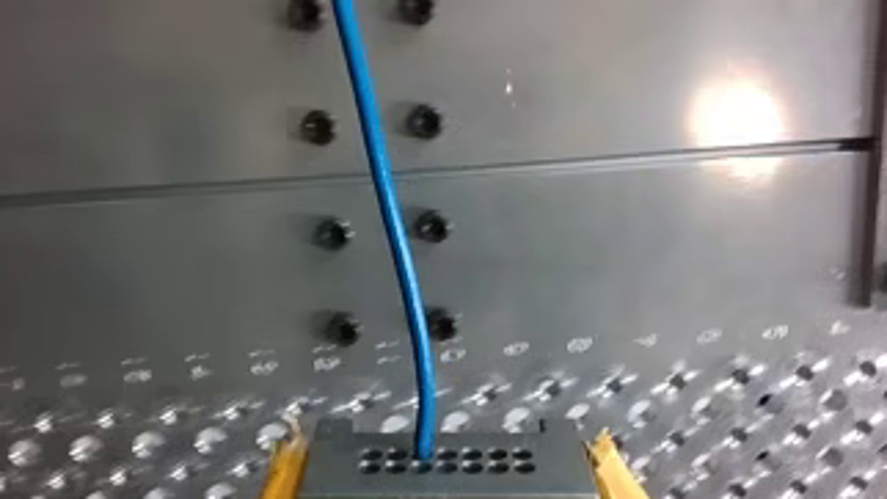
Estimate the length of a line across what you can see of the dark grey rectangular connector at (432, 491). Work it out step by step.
True size: about 4.1 cm
Opposite edges: (302, 488), (596, 495)
Apparent size = sqrt((596 - 302)^2 + (495 - 488)^2) = 294 px
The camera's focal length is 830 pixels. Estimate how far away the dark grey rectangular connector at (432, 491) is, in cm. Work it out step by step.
Distance = focal length * true size / apparent size = 830 * 4.1 / 294 = 11.6 cm
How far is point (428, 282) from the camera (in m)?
0.252
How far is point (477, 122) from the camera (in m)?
0.239
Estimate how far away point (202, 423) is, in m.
0.266
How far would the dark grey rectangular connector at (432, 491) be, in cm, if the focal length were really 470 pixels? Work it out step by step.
Distance = focal length * true size / apparent size = 470 * 4.1 / 294 = 6.6 cm
